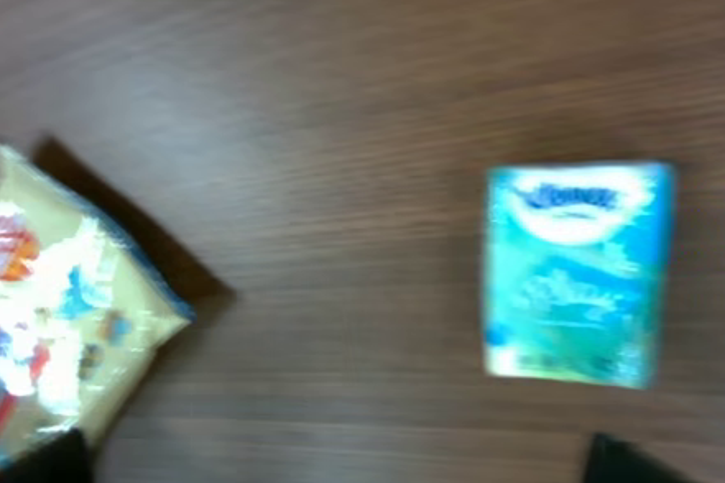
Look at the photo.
Looking down the gripper's axis, how far ahead of the tips is the packet at (58, 311)?
[A] 15.2 centimetres [B] 25.9 centimetres [C] 44.3 centimetres
Answer:
[A] 15.2 centimetres
In this wrist-cam shot, is the packet at (58, 311) on the left or the right side of the fingers?
[A] left [B] right
Answer:
[A] left
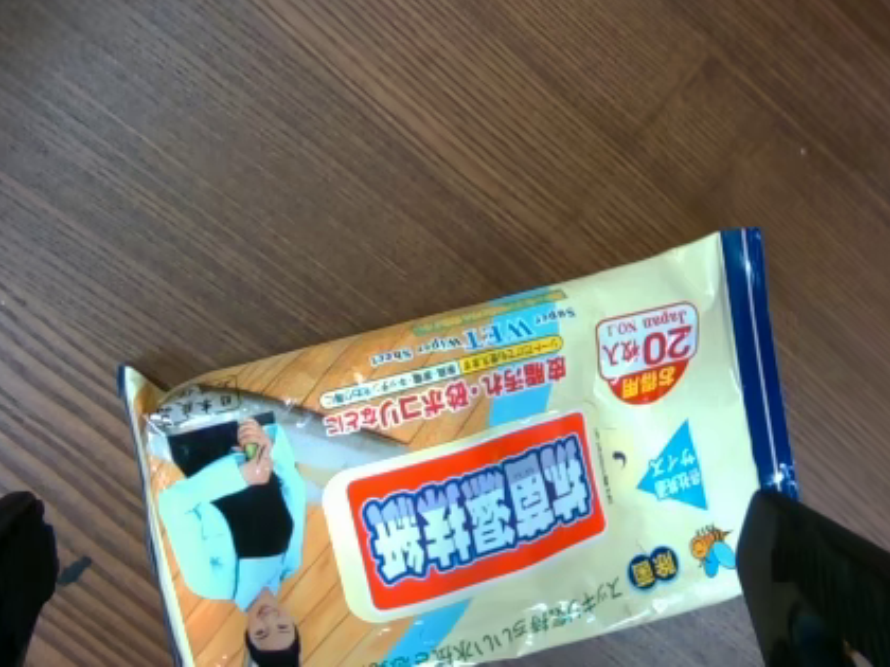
Looking down the gripper's axis, how far ahead of the tips is the packet at (450, 488)?
[A] 9.4 centimetres [B] 15.4 centimetres [C] 25.2 centimetres [D] 41.2 centimetres
Answer:
[A] 9.4 centimetres
In this wrist-cam shot, is the packet at (450, 488) on the left or the right side of the fingers?
[A] right [B] left
Answer:
[A] right
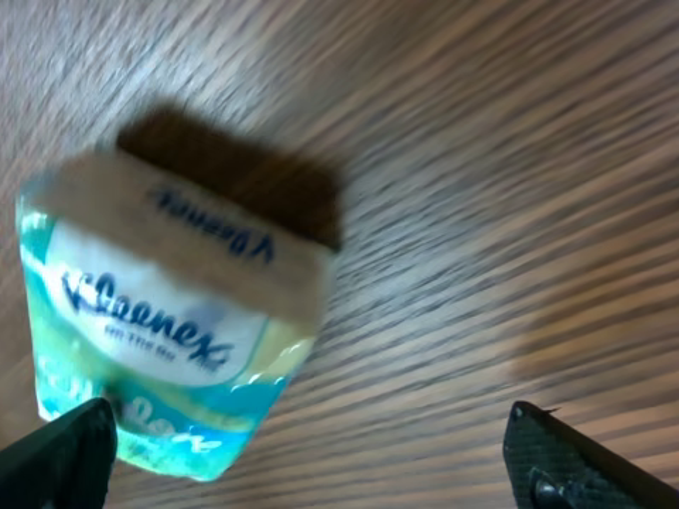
In this wrist-cam shot, is the wipes packet at (177, 289) on the left or the right side of the fingers?
[A] right [B] left
Answer:
[B] left
